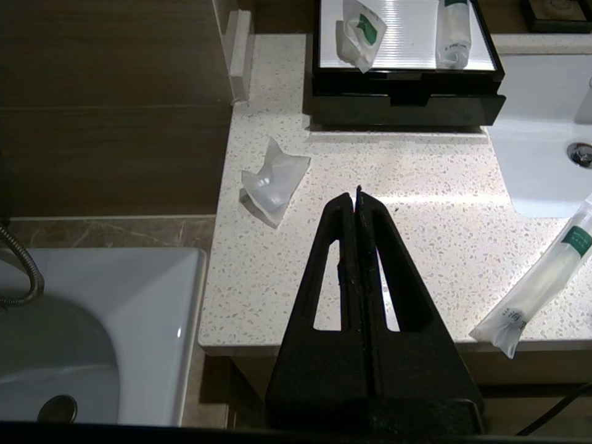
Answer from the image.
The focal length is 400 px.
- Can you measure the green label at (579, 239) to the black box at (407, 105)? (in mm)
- Around 222 mm, point to point.
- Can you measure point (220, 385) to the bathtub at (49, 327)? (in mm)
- Around 401 mm, point to point.
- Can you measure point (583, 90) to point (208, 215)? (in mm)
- Around 661 mm, point to point.
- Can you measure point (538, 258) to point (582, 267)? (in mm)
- Around 41 mm, point to point.
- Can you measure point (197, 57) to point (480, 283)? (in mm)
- Around 385 mm, point to point.
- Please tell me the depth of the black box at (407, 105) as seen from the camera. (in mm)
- Its depth is about 442 mm.
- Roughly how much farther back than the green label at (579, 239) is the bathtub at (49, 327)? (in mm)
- Just about 396 mm.
